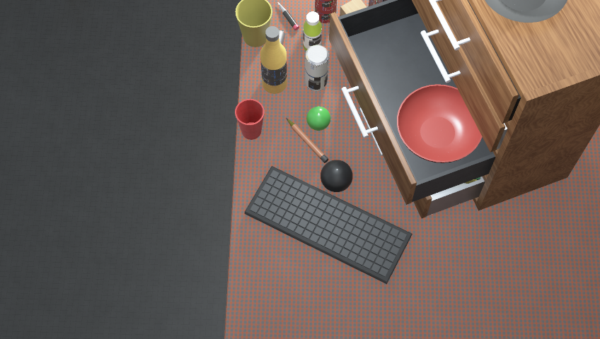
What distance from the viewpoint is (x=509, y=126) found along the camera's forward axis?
1.934 m

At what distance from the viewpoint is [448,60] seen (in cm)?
209.9

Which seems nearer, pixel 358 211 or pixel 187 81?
pixel 358 211

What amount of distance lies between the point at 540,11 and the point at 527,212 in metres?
0.578

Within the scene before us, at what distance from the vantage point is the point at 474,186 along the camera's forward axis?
2215 mm

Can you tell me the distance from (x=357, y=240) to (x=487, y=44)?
582mm

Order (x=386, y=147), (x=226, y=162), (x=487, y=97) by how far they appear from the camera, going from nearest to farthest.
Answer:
(x=487, y=97) < (x=386, y=147) < (x=226, y=162)

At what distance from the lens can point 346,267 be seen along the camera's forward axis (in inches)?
88.16

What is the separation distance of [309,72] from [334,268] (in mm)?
460

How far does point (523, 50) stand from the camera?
185.1cm

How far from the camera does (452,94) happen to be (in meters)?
2.211

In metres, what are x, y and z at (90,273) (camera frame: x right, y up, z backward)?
(-0.648, -0.324, -3.130)

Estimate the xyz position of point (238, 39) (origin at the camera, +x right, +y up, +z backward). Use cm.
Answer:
(-21.3, 44.7, -347.3)

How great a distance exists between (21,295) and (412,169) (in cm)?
148.8

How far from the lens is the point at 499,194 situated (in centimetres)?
224.4

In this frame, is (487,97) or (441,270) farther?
(441,270)

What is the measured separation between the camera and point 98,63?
3.434 meters

